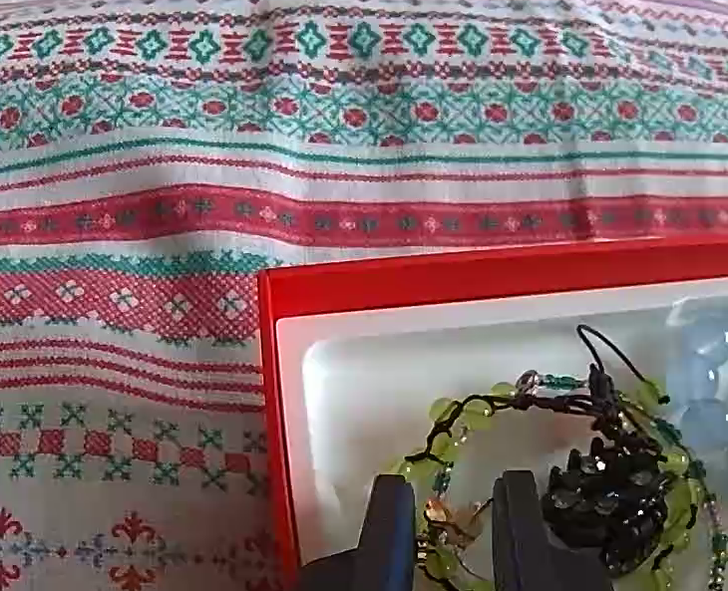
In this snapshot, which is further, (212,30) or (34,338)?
(212,30)

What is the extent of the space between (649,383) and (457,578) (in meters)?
0.061

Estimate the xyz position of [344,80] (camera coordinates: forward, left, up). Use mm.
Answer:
(231, 7, 70)

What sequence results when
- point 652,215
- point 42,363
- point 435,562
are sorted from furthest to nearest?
point 652,215 → point 42,363 → point 435,562

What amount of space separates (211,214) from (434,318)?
0.250ft

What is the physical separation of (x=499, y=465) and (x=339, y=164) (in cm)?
11.2

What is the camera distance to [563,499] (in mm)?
127

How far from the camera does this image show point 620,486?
12.7 cm

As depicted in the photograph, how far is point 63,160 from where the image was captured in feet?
0.673

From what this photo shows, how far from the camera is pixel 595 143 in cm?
22.3

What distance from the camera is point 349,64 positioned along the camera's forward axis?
0.766ft

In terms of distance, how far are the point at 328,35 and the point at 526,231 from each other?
0.095 m

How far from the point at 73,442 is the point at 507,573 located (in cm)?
10.9

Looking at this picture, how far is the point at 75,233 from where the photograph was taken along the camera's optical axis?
197 mm

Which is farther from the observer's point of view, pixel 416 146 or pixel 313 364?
pixel 416 146

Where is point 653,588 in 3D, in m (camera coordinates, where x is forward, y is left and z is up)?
(0.123, -0.053, -0.056)

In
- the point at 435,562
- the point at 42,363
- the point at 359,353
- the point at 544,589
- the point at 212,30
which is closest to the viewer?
the point at 544,589

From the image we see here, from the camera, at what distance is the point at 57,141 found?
0.676ft

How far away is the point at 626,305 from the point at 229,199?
0.109m

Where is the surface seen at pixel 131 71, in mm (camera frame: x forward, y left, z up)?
(217, 75, 70)

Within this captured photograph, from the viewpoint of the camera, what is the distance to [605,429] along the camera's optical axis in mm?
134

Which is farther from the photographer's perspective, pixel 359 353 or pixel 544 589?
pixel 359 353

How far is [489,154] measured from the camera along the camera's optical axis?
0.221 metres
